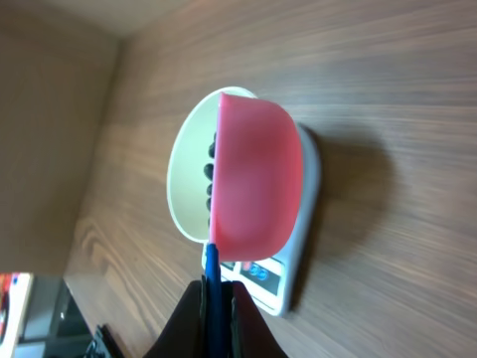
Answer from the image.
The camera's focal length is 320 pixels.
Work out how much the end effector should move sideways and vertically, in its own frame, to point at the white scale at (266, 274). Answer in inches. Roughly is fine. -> right by 2in, down by 7in
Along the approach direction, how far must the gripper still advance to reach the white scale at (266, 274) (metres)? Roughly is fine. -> ~0.21m
